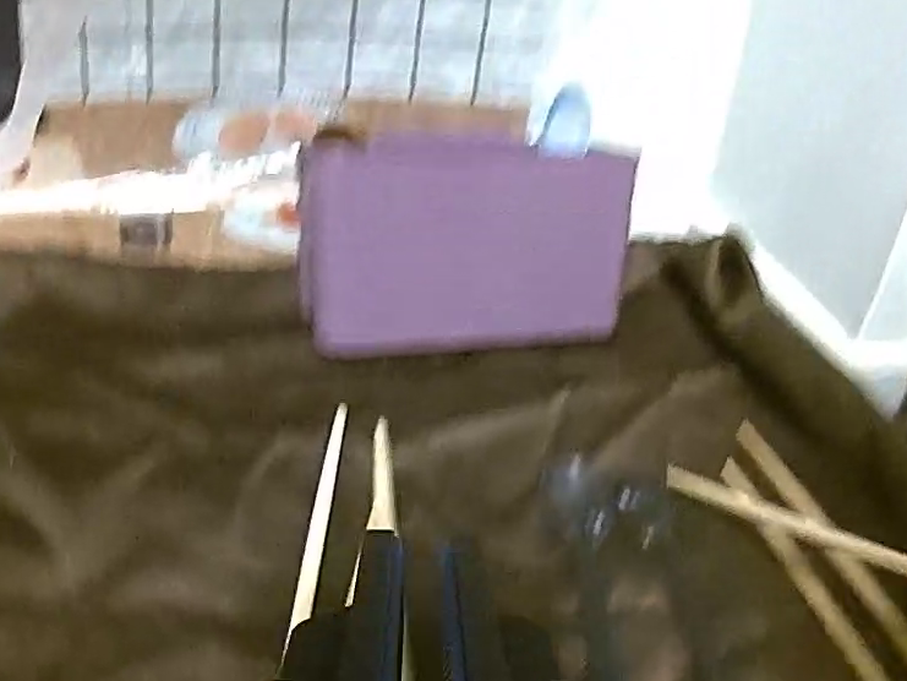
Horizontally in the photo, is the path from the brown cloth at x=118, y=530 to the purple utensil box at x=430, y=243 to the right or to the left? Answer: right
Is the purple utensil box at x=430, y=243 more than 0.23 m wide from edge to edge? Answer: no
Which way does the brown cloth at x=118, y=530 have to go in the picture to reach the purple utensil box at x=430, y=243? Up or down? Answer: up
